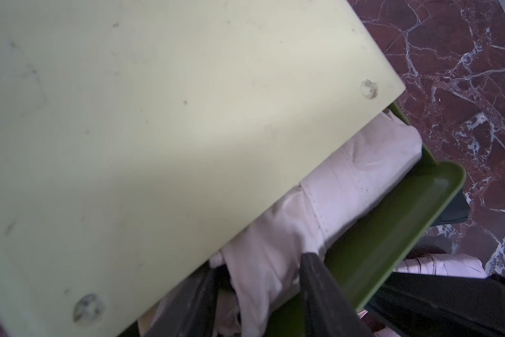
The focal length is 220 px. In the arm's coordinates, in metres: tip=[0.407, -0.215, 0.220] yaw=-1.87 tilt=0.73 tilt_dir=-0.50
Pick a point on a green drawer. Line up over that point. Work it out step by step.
Green drawer: pixel (420, 217)
Spot straight below the gripper: (258, 264)
Offset right in the picture ~ 0.081 m
Offset up in the picture ~ 0.017 m
Picture right, in the arm's axes = (cos(yaw), sin(yaw)) = (cos(-1.87), sin(-1.87)) = (-0.295, -0.956)
Picture up, in the arm's axes = (-sin(yaw), cos(yaw)) = (0.956, -0.295)
Move = offset right * picture right + offset up * picture up = 0.081 * (-0.295, -0.956) + 0.017 * (0.956, -0.295) = (-0.008, -0.082) m
Goal = tip + move = (0.407, -0.215) + (-0.008, -0.082) = (0.399, -0.297) m
Distance to move = sqrt((-0.008)**2 + (-0.082)**2) = 0.082 m
Already lined up (within 0.02 m)? 0.082 >= 0.02, so no
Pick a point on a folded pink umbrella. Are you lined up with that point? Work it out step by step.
Folded pink umbrella: pixel (353, 189)
Spot straight below the gripper: (258, 264)
Offset right in the picture ~ 0.050 m
Offset up in the picture ~ 0.030 m
Picture right, in the arm's axes = (cos(yaw), sin(yaw)) = (cos(-1.87), sin(-1.87)) = (-0.295, -0.956)
Picture up, in the arm's axes = (-sin(yaw), cos(yaw)) = (0.956, -0.295)
Move = offset right * picture right + offset up * picture up = 0.050 * (-0.295, -0.956) + 0.030 * (0.956, -0.295) = (0.014, -0.057) m
Goal = tip + move = (0.407, -0.215) + (0.014, -0.057) = (0.421, -0.272) m
Distance to move = sqrt(0.014**2 + (-0.057)**2) = 0.059 m
Lined up (within 0.02 m)? 0.059 >= 0.02, so no
